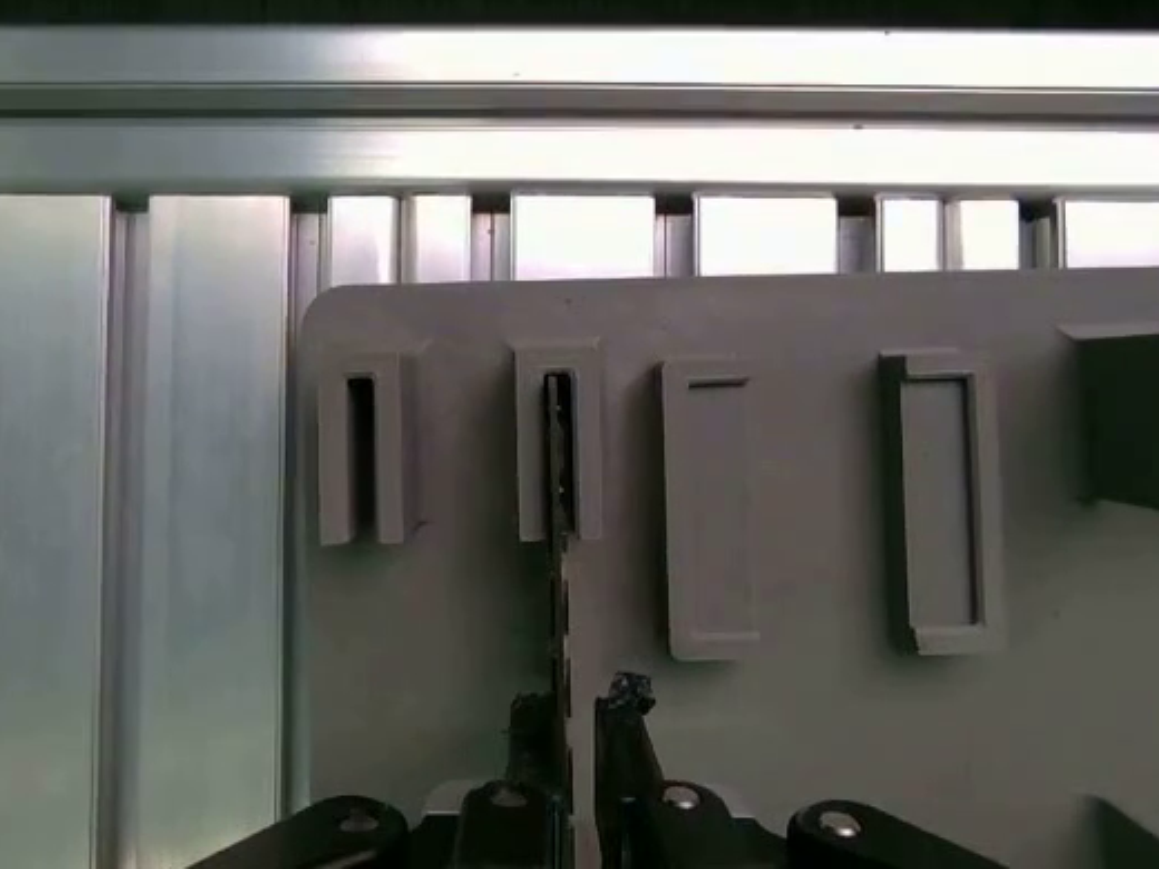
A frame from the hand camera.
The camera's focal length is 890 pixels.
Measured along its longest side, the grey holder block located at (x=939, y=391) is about two inches.
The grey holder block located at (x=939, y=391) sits seven inches from the camera.
